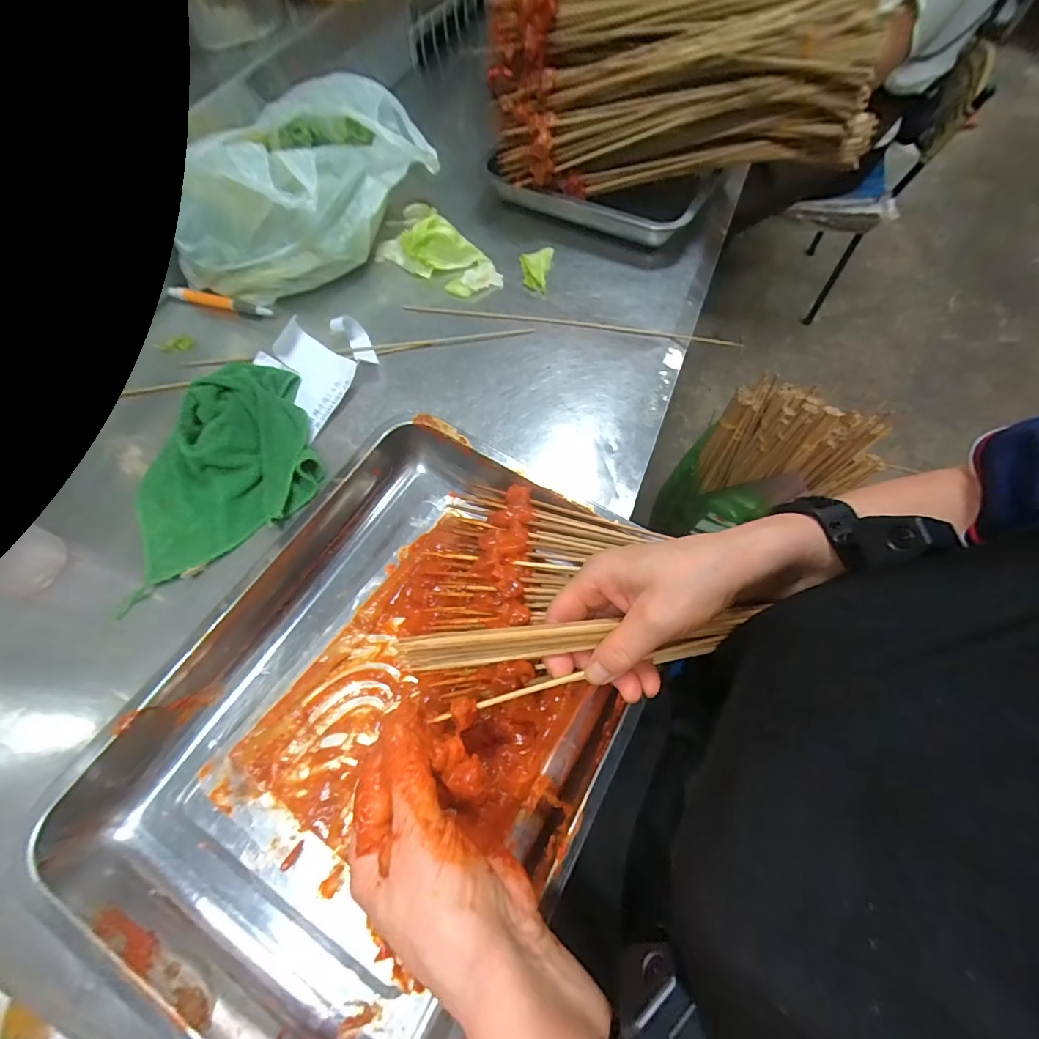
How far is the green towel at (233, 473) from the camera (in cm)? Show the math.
Edge pixels: (296, 375), (119, 614)
True size across the line of sight ≈ 27.7 cm
Size in the image = √((296 - 119)² + (614 - 375)²) = 297 px
Focal length ≈ 450 px
Depth = focal length × true size / size in the image = 450 × 27.7 / 297 = 42.0 cm
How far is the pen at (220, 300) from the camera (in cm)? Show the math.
Edge pixels: (167, 291), (273, 314)
True size across the line of sight ≈ 13.0 cm
Size in the image = √((273 - 167)² + (314 - 291)²) = 108 px
Depth = focal length × true size / size in the image = 450 × 13.0 / 108 = 54.2 cm
